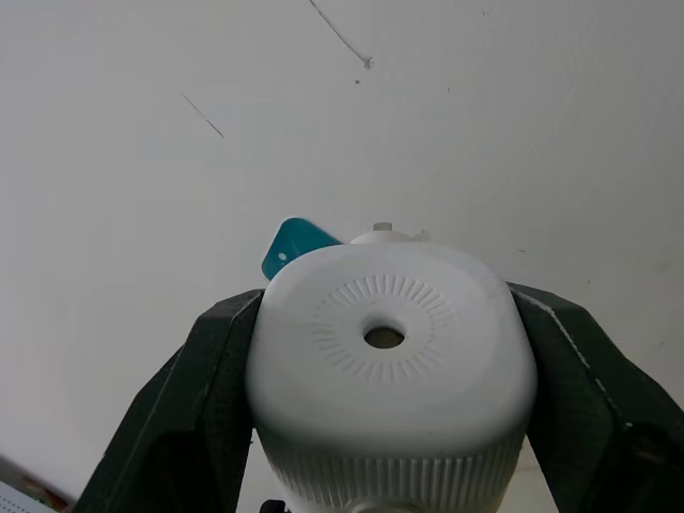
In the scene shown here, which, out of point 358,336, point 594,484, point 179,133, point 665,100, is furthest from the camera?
point 179,133

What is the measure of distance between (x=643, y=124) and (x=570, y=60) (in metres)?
0.053

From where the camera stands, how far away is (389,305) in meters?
0.087

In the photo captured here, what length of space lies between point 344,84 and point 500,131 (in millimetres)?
93

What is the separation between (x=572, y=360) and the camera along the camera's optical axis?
0.067 m

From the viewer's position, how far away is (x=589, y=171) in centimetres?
23.6

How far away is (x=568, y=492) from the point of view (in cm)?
6.9

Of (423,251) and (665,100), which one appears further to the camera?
(665,100)

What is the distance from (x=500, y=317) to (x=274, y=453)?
0.162 feet

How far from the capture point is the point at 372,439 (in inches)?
2.58

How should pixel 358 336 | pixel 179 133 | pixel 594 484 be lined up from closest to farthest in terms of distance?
pixel 594 484 < pixel 358 336 < pixel 179 133

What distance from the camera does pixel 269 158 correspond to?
0.265 m

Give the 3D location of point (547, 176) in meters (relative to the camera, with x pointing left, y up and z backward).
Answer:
(-0.119, 0.045, -0.242)

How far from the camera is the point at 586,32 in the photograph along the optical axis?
0.203m

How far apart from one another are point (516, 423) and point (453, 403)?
0.012m

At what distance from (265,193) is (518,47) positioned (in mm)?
169

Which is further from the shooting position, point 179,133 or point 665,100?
point 179,133

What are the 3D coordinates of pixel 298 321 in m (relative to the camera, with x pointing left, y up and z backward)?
(0.009, -0.014, -0.084)

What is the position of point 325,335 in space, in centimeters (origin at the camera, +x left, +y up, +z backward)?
(0.4, -1.6, -8.1)

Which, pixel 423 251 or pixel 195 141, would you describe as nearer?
pixel 423 251

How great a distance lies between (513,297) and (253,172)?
0.214 meters

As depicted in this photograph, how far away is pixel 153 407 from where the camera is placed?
2.39 inches

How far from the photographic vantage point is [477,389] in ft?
0.229
